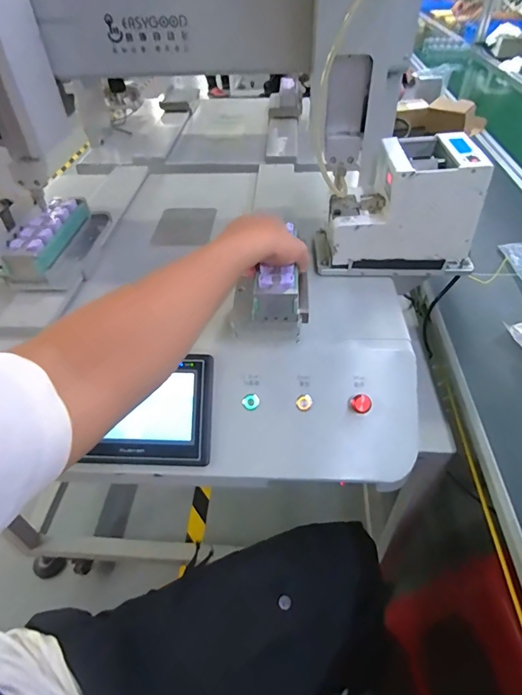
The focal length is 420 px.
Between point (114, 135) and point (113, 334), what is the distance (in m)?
1.17

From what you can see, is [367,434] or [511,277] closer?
[367,434]

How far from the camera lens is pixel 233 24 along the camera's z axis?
1.949ft

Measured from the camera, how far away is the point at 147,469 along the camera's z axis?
54.3cm

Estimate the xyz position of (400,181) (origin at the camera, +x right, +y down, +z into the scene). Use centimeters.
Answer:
(18.9, -22.4, 56.4)

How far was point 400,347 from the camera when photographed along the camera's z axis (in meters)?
0.56

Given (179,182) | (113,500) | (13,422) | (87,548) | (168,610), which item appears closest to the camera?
(13,422)

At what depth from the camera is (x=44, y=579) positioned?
1.14m

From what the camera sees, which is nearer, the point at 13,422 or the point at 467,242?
the point at 13,422

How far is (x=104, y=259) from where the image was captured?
0.73m

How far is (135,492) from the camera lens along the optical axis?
125.1 cm

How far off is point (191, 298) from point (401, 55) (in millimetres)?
494

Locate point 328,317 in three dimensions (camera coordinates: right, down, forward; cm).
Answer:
(9.5, -4.2, 58.7)

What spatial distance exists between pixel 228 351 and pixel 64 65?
1.643 ft

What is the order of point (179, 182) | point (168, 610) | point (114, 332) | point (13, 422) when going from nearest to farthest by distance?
point (13, 422), point (114, 332), point (168, 610), point (179, 182)

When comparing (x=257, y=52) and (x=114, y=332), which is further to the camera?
(x=257, y=52)

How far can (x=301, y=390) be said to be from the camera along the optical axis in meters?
0.54

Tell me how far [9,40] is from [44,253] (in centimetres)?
27.0

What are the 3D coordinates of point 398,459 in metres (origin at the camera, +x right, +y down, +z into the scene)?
(0.168, 0.138, 0.513)

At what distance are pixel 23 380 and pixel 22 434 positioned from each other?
0.109 feet

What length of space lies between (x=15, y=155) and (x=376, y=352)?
605mm

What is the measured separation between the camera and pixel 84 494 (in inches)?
47.99

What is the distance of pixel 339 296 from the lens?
0.63 m
